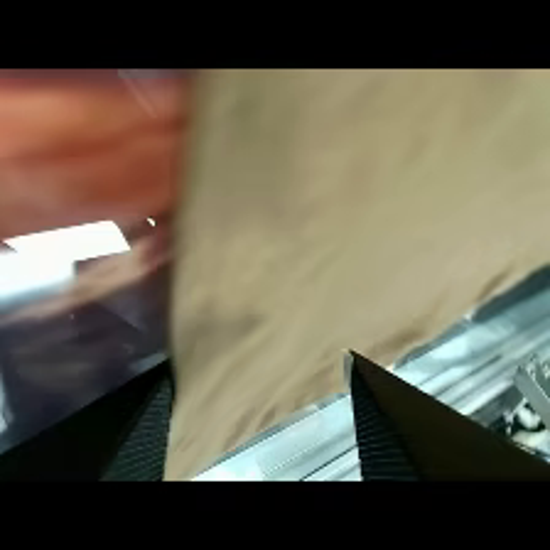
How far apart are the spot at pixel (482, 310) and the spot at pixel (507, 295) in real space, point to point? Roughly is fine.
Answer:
3 centimetres.
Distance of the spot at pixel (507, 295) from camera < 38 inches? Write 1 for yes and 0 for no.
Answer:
1
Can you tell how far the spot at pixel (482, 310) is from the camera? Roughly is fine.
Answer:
39 centimetres.
